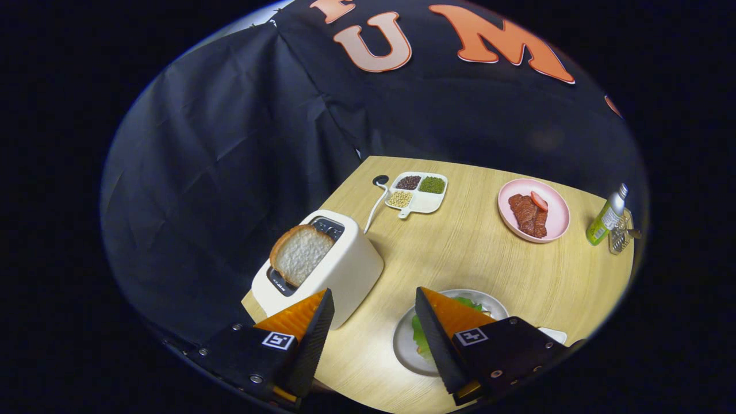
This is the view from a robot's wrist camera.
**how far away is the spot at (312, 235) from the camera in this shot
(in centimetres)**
Depth: 25.7 cm.

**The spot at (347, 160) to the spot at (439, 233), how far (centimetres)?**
About 81.3 cm apart.

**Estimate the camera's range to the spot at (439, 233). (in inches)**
Maybe 16.5 in.

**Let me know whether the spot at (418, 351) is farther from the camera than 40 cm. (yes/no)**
no

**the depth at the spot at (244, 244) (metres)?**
Roughly 0.758 m.

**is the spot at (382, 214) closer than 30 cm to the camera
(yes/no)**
no

